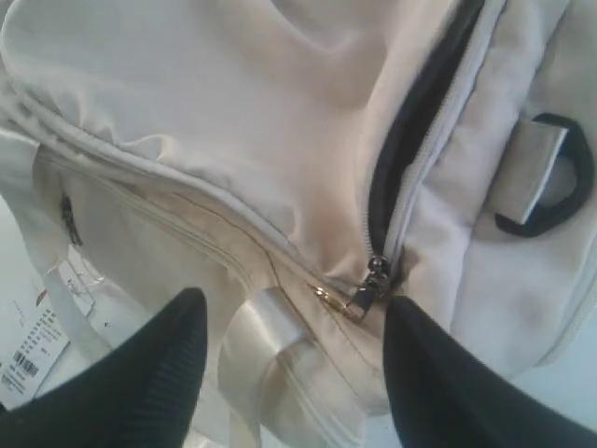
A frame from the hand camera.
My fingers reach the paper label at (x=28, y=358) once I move 23.3 centimetres left, 19.8 centimetres down and 23.6 centimetres forward.
